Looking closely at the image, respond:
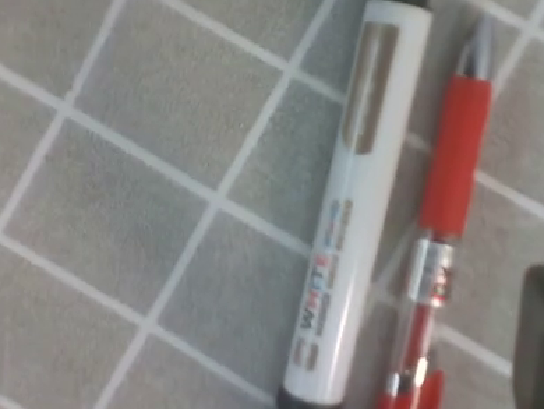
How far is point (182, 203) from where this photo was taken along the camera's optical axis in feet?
0.733

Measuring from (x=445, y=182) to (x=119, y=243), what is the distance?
0.287 ft

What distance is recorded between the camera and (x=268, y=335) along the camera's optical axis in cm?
22.4

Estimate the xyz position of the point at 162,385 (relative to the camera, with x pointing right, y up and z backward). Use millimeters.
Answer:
(-29, -48, -230)

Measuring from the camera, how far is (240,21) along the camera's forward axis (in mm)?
217

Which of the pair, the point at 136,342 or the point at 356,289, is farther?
the point at 136,342

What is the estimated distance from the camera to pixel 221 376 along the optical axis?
0.227 meters

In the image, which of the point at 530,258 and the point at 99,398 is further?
the point at 99,398

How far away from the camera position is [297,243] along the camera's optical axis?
0.220 meters

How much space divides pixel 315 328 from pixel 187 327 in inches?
1.49

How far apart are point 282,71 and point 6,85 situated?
74 mm

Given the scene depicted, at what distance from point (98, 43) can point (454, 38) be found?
0.093 m

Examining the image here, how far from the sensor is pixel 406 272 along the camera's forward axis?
0.217 m

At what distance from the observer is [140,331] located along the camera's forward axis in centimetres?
22.9

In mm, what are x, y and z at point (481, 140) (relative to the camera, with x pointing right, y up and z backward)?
(52, 16, -207)

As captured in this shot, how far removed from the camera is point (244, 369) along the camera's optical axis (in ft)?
0.741

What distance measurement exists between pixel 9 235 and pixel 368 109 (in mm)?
104

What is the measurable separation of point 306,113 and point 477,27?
1.89 inches

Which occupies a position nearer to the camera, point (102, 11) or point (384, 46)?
point (384, 46)

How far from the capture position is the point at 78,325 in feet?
0.759

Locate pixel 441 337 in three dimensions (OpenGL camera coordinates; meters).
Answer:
(0.044, -0.034, -0.218)
